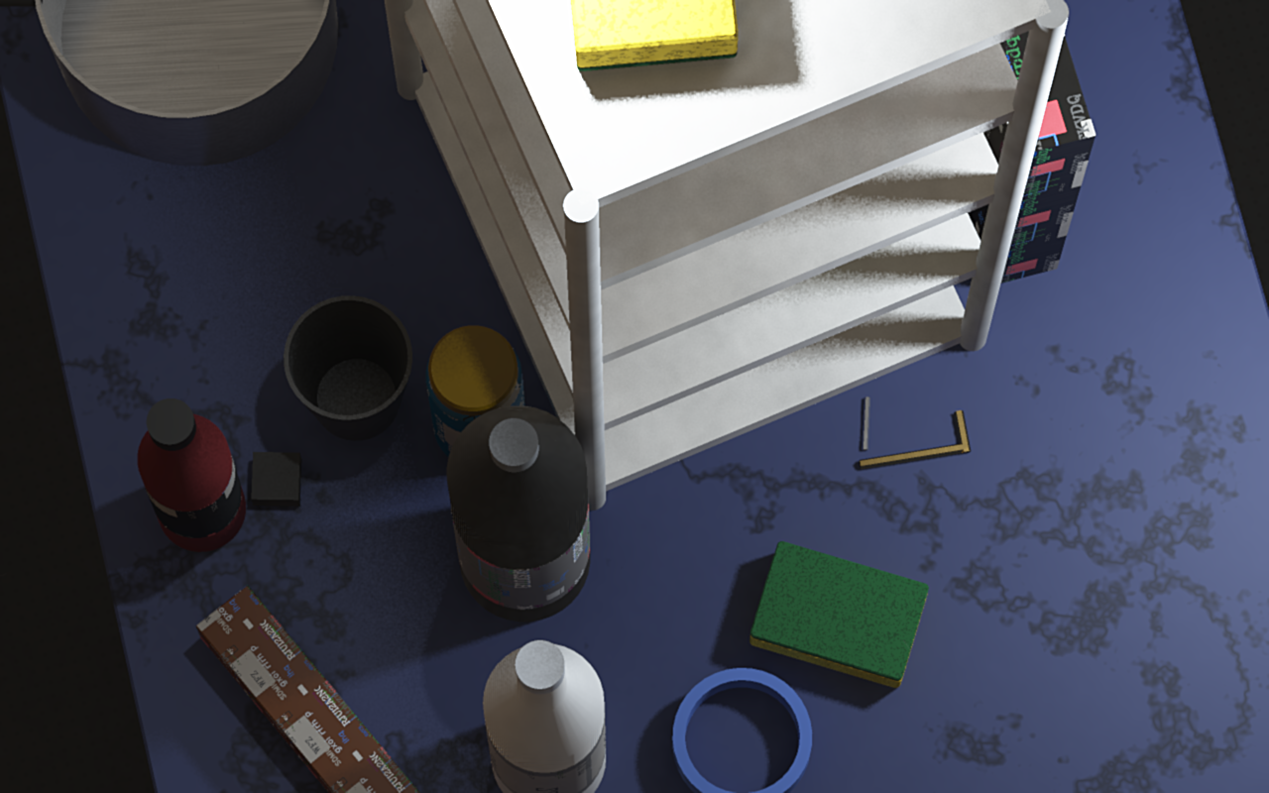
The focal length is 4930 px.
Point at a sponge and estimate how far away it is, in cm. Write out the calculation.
Location: (839, 614)
Endpoints: (763, 591), (914, 636)
Span in pixels = √((914 - 763)² + (636 - 591)²) = 158 px
Real span ≈ 10.4 cm
Distance from the camera = focal length × real span / span in pixels = 4930 × 10.4 / 158 = 324.5 cm
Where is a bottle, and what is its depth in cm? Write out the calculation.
Location: (520, 512)
Endpoints: (452, 517), (588, 509)
Span in pixels = √((588 - 452)² + (517 - 509)²) = 136 px
Real span ≈ 8.6 cm
Distance from the camera = focal length × real span / span in pixels = 4930 × 8.6 / 136 = 311.8 cm
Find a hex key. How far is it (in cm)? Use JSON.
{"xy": [928, 452], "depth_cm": 332.4}
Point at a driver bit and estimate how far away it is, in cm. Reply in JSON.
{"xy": [865, 423], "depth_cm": 333.1}
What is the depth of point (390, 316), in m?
3.25
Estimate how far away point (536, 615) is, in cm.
328.3
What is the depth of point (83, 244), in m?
3.37
